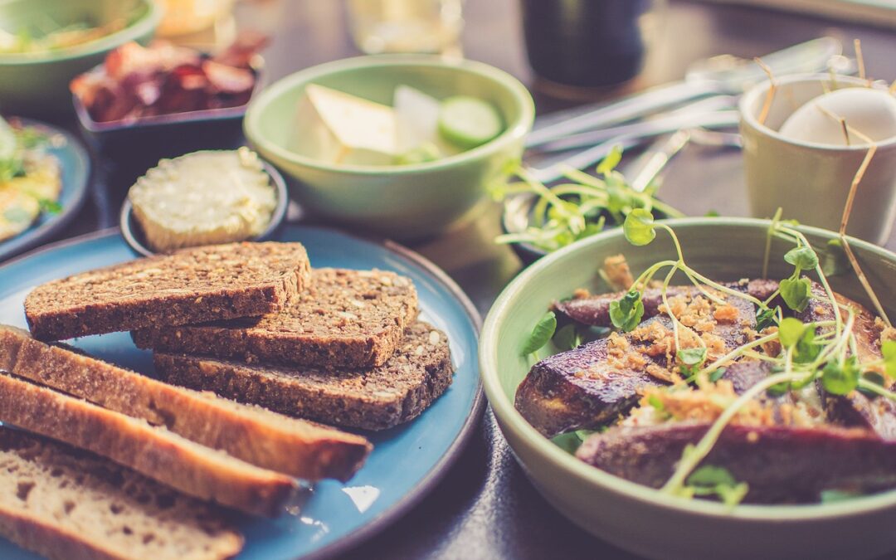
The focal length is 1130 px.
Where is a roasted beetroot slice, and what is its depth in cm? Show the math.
Location: (652, 301)
Endpoints: (556, 310), (776, 289)
Size in the image = √((776 − 556)² + (310 − 289)²) = 221 px
Real size ≈ 8.0 cm
Depth = focal length × real size / size in the image = 1130 × 8.0 / 221 = 40.9 cm
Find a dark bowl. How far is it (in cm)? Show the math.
Location: (165, 133)
Endpoints: (93, 148), (244, 114)
Size in the image = √((244 − 93)² + (148 − 114)²) = 155 px
Real size ≈ 7.2 cm
Depth = focal length × real size / size in the image = 1130 × 7.2 / 155 = 52.5 cm
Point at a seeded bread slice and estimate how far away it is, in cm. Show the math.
Location: (332, 387)
Endpoints: (165, 378), (450, 383)
Size in the image = √((450 − 165)² + (383 − 378)²) = 285 px
Real size ≈ 10.0 cm
Depth = focal length × real size / size in the image = 1130 × 10.0 / 285 = 39.6 cm
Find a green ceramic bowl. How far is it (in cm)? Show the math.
Location: (393, 183)
Endpoints: (254, 146), (523, 138)
Size in the image = √((523 − 254)² + (146 − 138)²) = 269 px
Real size ≈ 11.7 cm
Depth = focal length × real size / size in the image = 1130 × 11.7 / 269 = 49.1 cm
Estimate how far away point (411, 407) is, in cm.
39.2
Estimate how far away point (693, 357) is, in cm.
36.5
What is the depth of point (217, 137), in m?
0.53
